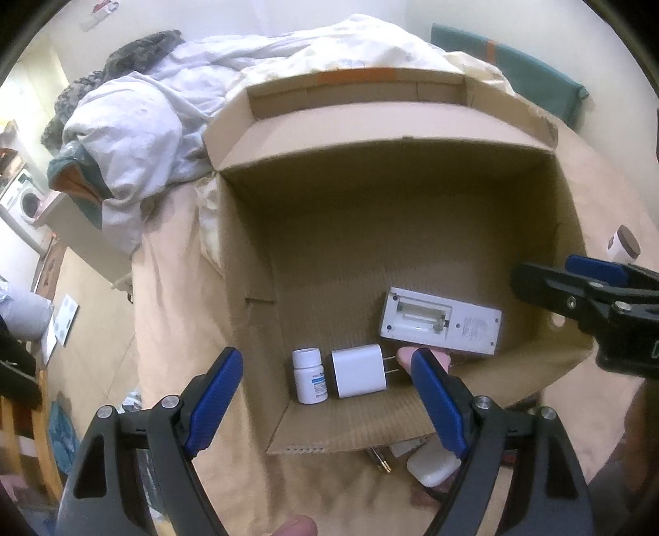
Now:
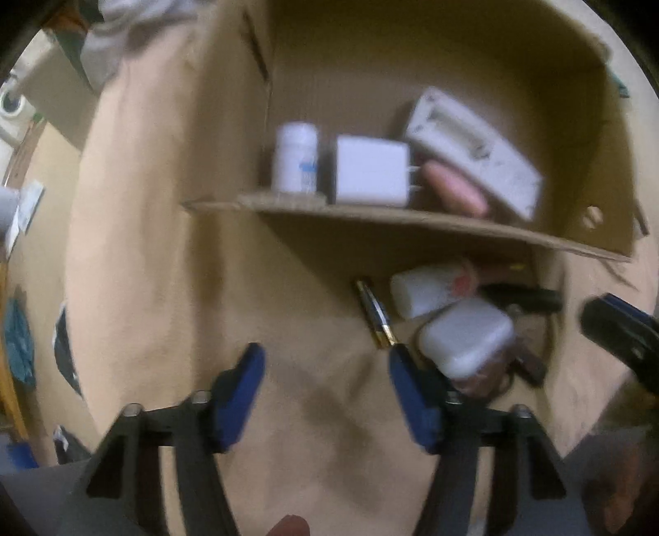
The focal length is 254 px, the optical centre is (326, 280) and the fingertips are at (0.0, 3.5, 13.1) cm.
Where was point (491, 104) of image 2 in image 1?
[453, 260]
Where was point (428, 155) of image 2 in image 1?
[399, 344]
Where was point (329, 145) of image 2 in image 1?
[328, 356]
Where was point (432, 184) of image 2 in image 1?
[404, 367]
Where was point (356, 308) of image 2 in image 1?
[363, 455]
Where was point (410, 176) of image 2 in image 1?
[387, 364]
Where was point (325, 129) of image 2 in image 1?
[324, 340]
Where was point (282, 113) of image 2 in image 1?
[292, 331]
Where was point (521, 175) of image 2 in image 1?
[481, 322]
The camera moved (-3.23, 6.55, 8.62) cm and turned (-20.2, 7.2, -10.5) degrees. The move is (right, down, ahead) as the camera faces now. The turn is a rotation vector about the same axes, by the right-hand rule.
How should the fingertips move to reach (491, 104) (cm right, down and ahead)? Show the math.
Match in image 1: (453, 260)
Lens distortion: too large to triangulate
Depth ≈ 13.8 cm
Right of the camera ≈ 13.6 cm
Down from the camera ≈ -14.5 cm
Offset = (right, down, depth) - fingertips = (13.6, -14.5, 13.8) - (0.0, 3.5, 13.1) = (13.6, -18.0, 0.7) cm
Between the fingers? no
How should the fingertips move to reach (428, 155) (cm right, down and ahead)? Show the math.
Match in image 1: (399, 344)
Lens distortion: too large to triangulate
Depth ≈ 13.9 cm
Right of the camera ≈ 6.5 cm
Down from the camera ≈ -8.0 cm
Offset = (right, down, depth) - fingertips = (6.5, -8.0, 13.9) - (0.0, 3.5, 13.1) = (6.5, -11.5, 0.8) cm
Between the fingers? no
